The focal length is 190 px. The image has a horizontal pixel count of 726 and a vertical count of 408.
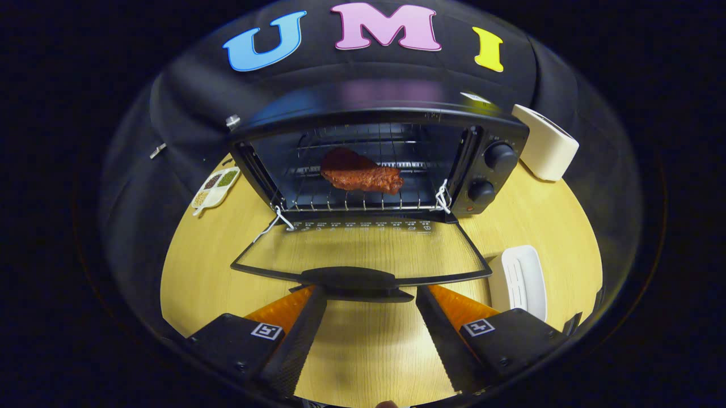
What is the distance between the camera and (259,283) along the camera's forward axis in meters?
0.224

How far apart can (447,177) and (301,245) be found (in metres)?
0.228

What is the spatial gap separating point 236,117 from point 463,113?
359 mm

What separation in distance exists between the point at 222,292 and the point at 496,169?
449 millimetres

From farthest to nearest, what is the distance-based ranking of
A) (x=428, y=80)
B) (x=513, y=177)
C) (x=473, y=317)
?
1. (x=428, y=80)
2. (x=513, y=177)
3. (x=473, y=317)

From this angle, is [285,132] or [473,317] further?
[285,132]

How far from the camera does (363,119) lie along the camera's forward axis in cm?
13.7

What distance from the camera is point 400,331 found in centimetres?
17.2

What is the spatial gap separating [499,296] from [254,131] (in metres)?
0.344

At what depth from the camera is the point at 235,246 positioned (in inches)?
10.52

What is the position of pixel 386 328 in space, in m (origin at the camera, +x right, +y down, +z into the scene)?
(0.021, 0.158, 0.176)

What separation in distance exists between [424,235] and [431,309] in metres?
0.153

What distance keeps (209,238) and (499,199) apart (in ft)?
1.954

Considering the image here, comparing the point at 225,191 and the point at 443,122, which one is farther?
the point at 225,191

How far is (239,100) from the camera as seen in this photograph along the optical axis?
0.414 meters

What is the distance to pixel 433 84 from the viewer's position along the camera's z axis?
0.702 ft

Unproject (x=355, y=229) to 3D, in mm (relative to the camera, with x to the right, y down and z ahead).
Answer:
(-18, 29, 263)

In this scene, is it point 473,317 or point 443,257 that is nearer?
point 473,317

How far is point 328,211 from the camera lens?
26.5 centimetres

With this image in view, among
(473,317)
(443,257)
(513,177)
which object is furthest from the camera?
(513,177)

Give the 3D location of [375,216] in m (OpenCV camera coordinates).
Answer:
(0.011, 0.008, 0.266)

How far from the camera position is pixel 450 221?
248mm

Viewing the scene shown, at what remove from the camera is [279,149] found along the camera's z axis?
223 millimetres
